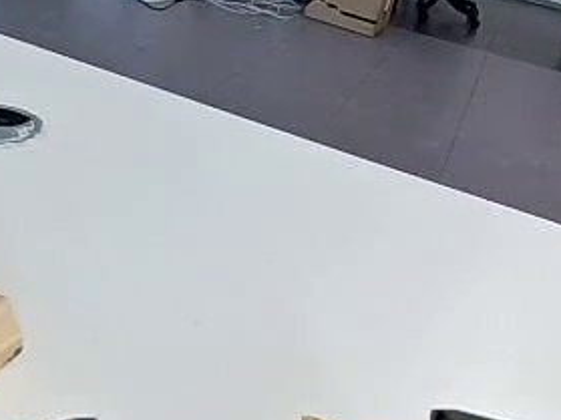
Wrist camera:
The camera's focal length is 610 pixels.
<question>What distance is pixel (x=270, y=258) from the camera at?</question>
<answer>About 30 cm</answer>
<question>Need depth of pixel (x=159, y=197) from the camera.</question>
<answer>About 34 cm</answer>
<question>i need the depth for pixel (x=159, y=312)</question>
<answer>About 26 cm</answer>
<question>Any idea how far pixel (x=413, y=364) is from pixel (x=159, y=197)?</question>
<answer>About 16 cm</answer>
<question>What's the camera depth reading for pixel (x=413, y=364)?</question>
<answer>About 25 cm</answer>
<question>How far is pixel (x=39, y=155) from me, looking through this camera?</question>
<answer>About 35 cm</answer>
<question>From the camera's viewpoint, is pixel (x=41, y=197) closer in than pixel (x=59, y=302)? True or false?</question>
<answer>False</answer>
